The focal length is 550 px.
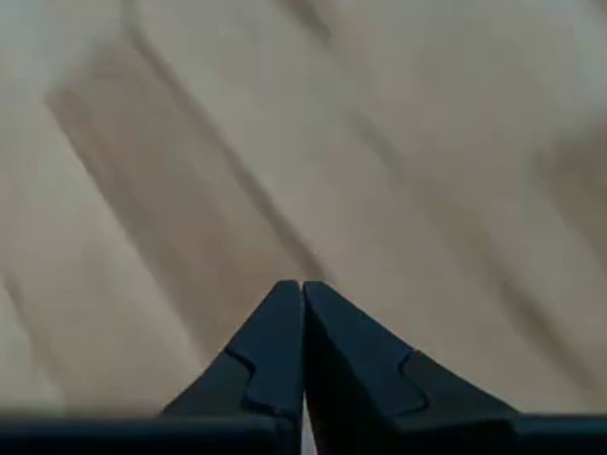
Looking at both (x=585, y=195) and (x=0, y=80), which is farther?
(x=0, y=80)

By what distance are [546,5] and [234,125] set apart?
85 millimetres

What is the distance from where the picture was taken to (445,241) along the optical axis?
14.4cm

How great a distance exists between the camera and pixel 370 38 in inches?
5.75

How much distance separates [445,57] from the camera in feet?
0.47

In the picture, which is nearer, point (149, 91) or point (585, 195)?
point (585, 195)

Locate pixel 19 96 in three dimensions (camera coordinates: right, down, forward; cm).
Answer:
(-9.5, -4.4, 17.5)

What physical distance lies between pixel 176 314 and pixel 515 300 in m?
0.09

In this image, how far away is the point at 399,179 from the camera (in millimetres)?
146

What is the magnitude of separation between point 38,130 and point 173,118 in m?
0.05

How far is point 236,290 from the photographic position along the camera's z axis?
15.9 cm

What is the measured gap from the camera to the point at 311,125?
0.15m

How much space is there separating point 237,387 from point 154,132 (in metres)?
0.12

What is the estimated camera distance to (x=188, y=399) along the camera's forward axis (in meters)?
0.06

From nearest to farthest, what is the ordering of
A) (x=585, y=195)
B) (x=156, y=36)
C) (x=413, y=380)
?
(x=413, y=380) < (x=585, y=195) < (x=156, y=36)

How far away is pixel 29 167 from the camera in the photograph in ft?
0.58

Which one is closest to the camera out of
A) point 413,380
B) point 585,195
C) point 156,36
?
point 413,380

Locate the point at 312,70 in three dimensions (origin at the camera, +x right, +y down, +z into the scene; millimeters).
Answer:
(2, -43, 150)

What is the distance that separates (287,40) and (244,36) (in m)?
0.01

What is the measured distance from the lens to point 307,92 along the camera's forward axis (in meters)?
0.15

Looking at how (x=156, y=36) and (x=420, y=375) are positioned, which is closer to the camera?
(x=420, y=375)

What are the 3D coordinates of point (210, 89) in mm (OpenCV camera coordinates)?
(-27, -40, 158)

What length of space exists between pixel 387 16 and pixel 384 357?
10.1cm
